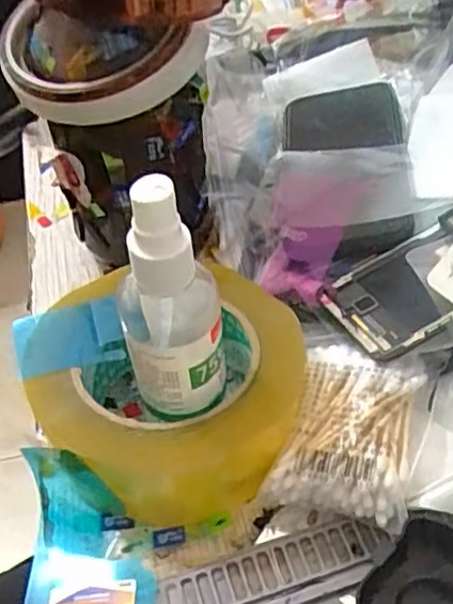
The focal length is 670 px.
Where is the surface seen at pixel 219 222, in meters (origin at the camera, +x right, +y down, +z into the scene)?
(-0.003, -0.048, 0.430)

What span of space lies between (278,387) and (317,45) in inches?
11.41

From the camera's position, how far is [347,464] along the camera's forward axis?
0.27 metres

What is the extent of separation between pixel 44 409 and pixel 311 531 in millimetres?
125

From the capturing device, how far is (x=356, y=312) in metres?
0.33

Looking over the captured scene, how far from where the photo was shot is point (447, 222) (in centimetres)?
35.6

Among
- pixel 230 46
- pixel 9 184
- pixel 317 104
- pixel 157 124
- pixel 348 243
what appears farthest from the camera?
pixel 9 184

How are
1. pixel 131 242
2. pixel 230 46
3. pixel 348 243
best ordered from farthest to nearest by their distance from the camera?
pixel 230 46
pixel 348 243
pixel 131 242

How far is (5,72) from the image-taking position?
0.33m

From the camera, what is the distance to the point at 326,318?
33.9cm

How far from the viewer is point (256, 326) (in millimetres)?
309

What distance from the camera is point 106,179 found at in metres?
0.35

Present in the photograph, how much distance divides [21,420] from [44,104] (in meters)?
0.98

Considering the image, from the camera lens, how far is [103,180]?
1.165 ft

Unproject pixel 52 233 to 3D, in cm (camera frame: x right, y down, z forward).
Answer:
(-10.5, -4.0, 43.5)

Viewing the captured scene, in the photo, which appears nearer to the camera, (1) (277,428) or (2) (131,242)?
(2) (131,242)

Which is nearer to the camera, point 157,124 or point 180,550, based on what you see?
point 180,550

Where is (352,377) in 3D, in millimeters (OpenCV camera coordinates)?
(57, 35, 299)

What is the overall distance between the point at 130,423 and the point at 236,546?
7.1 centimetres

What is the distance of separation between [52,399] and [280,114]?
0.859 feet

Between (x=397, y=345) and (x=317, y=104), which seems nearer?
(x=397, y=345)

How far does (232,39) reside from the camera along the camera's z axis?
57.3 cm

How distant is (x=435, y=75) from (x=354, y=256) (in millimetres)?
149
